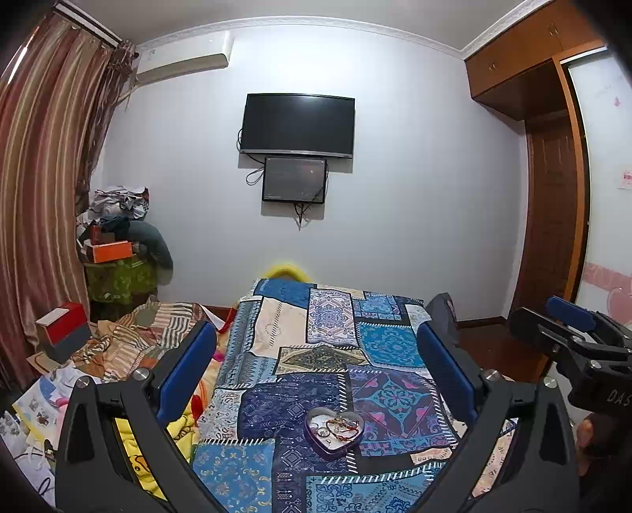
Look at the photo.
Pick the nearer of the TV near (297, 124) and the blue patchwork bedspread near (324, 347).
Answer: the blue patchwork bedspread
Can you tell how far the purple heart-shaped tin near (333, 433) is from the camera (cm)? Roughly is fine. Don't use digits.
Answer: thirty-one centimetres
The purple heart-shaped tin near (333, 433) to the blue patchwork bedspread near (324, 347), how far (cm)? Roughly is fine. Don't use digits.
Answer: thirty-four centimetres
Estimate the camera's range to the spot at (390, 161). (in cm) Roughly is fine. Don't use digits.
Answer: one hundred fifty-four centimetres
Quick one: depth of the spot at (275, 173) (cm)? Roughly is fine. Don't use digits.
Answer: one hundred forty-five centimetres
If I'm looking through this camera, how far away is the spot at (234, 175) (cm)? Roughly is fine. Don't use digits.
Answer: one hundred fifty-one centimetres
